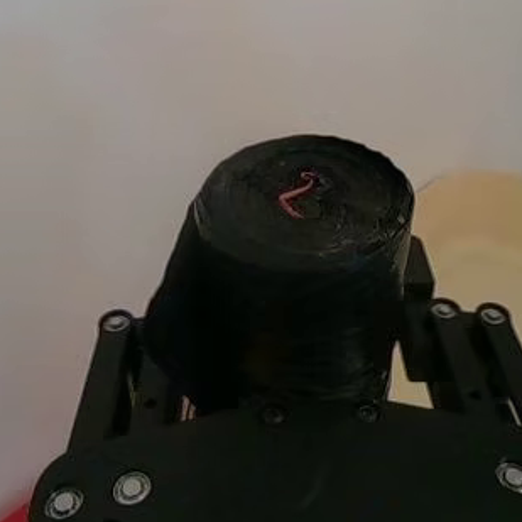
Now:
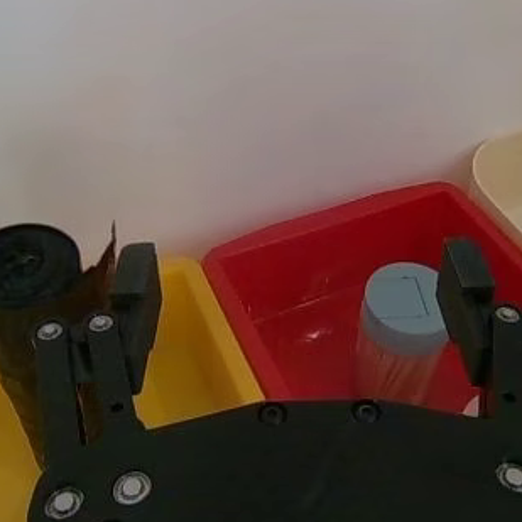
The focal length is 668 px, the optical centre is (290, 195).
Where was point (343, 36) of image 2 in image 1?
out of view
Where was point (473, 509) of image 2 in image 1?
on the gripper
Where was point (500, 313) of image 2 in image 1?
on the gripper
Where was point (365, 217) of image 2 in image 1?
hidden
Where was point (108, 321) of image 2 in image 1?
on the gripper
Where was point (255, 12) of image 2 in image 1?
out of view
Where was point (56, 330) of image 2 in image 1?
on the gripper
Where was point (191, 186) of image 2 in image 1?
out of view
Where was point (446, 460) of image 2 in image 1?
on the gripper
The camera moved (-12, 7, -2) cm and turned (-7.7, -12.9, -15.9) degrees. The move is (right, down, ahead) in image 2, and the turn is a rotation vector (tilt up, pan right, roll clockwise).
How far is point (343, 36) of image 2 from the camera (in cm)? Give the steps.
Match in image 1: out of view, so can't triangulate
Depth by eye ~ 39.1 cm
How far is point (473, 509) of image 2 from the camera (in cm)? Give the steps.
Match in image 1: it moves with the camera, so can't triangulate
Depth by eye ~ 10.2 cm
